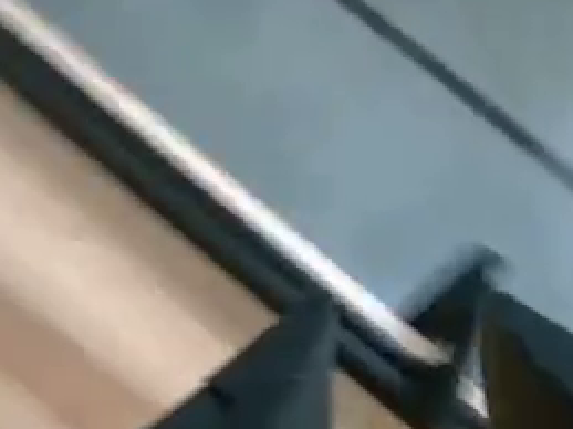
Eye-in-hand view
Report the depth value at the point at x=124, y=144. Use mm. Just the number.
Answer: 339
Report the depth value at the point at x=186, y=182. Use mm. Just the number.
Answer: 341
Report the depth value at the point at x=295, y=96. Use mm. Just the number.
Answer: 1538
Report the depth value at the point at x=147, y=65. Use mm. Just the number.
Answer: 1450
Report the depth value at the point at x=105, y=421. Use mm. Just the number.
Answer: 290
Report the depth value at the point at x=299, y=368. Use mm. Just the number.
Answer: 78
